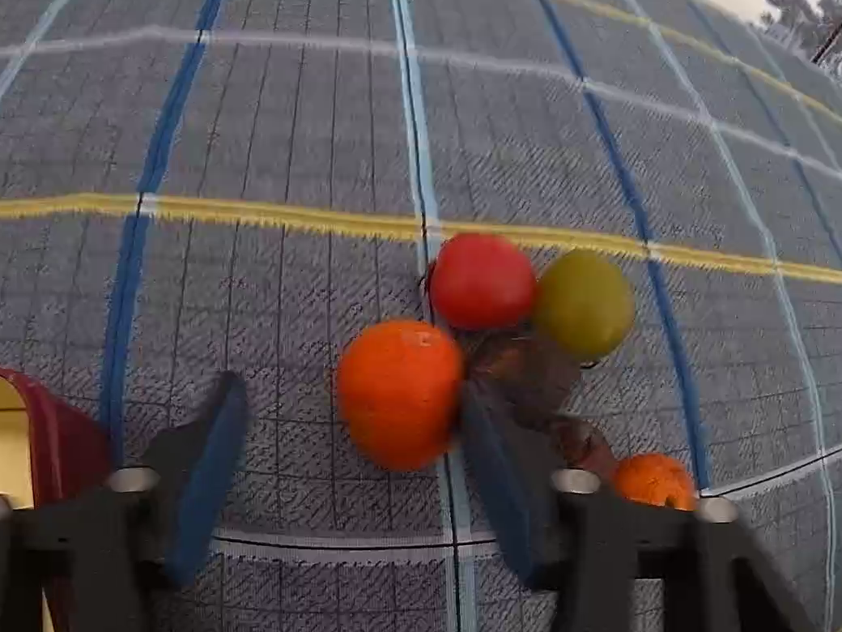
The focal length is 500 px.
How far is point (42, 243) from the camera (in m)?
0.16
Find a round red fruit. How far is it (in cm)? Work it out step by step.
Location: (482, 279)
Opposite edges: (427, 282), (536, 282)
Size in the image = 536 - 427 = 109 px
True size ~ 3.4 cm
Distance from the camera = focal length * true size / size in the image = 500 * 3.4 / 109 = 15.6 cm
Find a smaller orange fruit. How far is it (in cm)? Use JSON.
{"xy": [654, 480], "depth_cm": 11.7}
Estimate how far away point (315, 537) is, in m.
0.12
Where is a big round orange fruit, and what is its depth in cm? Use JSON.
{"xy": [399, 395], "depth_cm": 11.5}
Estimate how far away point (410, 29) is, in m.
0.25
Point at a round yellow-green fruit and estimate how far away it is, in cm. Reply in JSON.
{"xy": [585, 304], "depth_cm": 13.9}
